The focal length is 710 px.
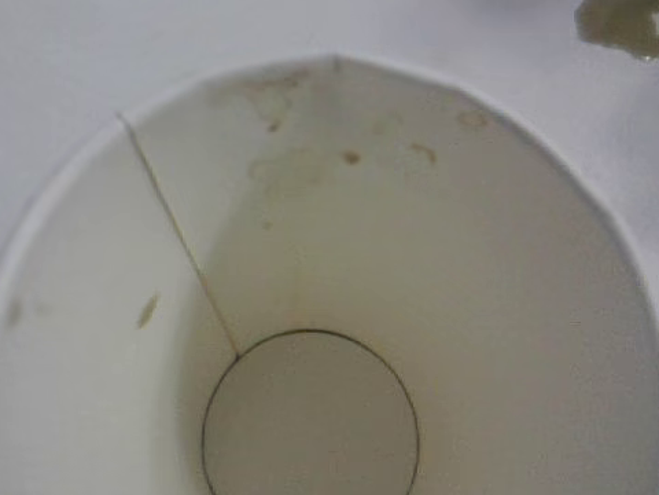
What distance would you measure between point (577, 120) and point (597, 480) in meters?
0.16

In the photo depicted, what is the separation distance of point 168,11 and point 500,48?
0.385ft

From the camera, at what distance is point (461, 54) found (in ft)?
0.80

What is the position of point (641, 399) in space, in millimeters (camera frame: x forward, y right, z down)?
(98, 42, 21)

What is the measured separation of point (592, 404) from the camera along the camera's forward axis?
0.352ft

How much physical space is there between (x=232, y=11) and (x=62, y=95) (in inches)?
2.59

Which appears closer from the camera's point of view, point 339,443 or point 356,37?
point 339,443

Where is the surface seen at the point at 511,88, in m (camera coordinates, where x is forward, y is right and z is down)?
(0.239, 0.061, -0.054)

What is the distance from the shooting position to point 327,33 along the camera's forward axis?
0.808ft

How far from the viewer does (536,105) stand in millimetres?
237

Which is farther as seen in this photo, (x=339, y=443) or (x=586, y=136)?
(x=586, y=136)

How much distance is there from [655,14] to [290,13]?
0.423 feet

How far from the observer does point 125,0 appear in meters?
0.25

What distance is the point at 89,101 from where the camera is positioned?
0.23 m

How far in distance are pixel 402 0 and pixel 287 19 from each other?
42 millimetres

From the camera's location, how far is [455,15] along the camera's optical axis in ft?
0.82

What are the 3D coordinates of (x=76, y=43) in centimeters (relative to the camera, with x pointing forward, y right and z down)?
(24.2, -8.8, -7.0)

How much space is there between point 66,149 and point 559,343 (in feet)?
0.57

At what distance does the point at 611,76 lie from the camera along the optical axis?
9.52 inches

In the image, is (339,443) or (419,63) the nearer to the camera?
(339,443)

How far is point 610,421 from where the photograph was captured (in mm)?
102
